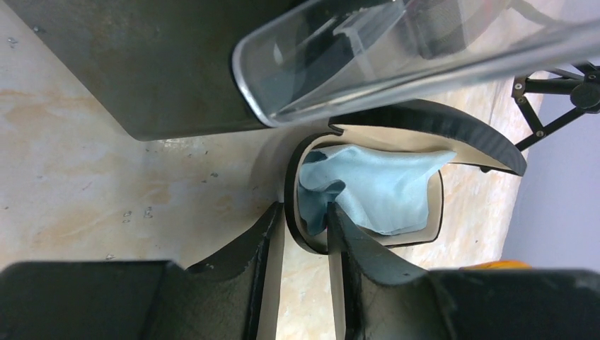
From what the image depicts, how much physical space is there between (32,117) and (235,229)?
82 mm

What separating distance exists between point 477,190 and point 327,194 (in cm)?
28.5

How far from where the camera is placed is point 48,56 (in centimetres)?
8.4

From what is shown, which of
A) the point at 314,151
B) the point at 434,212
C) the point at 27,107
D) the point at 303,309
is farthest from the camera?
the point at 434,212

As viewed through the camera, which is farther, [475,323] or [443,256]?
[443,256]

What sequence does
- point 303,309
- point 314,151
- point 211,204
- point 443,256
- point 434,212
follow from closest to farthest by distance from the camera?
point 211,204, point 314,151, point 303,309, point 434,212, point 443,256

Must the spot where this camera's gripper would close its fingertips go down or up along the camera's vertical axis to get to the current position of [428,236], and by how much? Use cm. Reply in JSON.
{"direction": "down", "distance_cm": 2.8}

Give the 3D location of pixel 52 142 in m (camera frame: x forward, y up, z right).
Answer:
(0.089, 0.008, -0.074)

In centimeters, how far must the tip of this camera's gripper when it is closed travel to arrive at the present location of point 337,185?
2.2

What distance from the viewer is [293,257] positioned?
0.560 ft

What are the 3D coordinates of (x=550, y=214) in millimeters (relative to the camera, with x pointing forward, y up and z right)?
(519, -76, 422)

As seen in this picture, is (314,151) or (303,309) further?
(303,309)

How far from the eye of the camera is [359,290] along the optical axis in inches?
2.49

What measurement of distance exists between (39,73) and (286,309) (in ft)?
0.510

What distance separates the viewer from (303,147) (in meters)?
0.146

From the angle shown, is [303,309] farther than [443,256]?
No

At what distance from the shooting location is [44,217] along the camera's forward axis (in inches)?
3.60

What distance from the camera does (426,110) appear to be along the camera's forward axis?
0.118 m

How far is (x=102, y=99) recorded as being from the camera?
90 millimetres

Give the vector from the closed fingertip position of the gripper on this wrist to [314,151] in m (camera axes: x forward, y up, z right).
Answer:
(0.003, 0.029, 0.005)

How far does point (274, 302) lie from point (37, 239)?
75mm

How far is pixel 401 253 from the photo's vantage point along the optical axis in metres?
0.261

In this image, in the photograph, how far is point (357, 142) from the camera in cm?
15.8

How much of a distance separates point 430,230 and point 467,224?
0.178 m

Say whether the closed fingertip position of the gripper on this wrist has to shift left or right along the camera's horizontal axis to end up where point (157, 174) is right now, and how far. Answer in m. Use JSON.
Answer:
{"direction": "left", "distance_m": 0.054}

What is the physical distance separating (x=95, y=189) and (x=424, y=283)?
0.104 m

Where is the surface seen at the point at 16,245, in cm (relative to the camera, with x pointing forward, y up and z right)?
(8.9, -2.2, -8.5)
